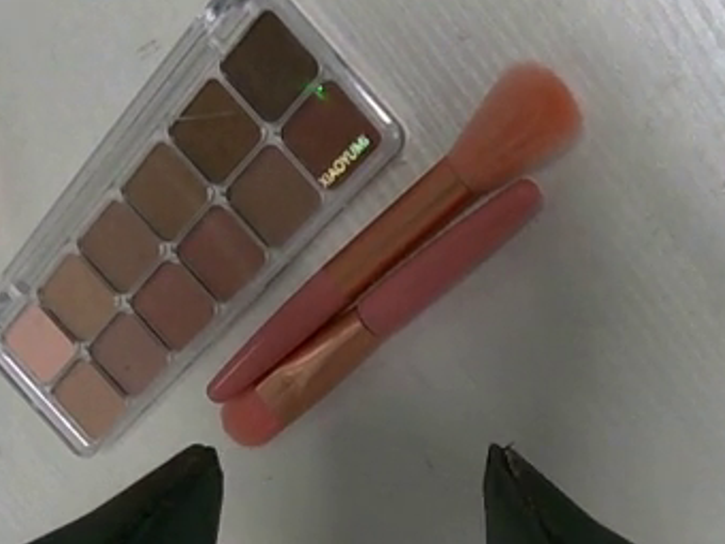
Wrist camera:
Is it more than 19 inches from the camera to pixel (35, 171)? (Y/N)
N.

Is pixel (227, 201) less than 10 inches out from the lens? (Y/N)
Y.

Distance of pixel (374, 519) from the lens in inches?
8.6 inches.

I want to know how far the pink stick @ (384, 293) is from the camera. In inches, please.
7.7 inches.

